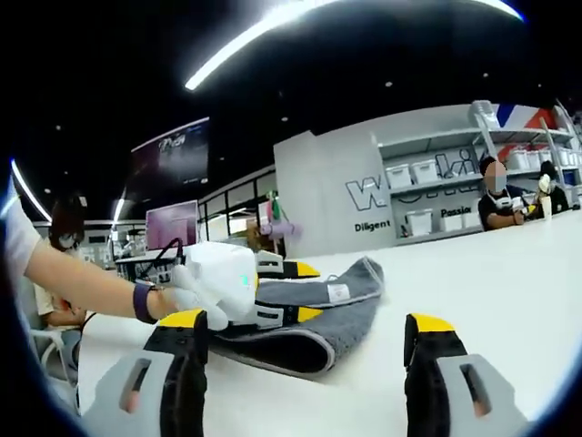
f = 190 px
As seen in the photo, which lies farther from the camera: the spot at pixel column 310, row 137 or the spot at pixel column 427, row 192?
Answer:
spot at pixel column 310, row 137
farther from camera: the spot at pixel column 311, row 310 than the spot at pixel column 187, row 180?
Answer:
no
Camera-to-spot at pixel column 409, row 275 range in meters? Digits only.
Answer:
0.39
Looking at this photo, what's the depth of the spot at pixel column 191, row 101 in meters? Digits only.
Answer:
1.77
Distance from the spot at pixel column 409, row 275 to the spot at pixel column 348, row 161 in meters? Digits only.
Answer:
2.72
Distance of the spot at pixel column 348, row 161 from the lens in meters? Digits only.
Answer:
2.81
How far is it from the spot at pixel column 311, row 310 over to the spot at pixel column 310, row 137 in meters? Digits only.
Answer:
3.15
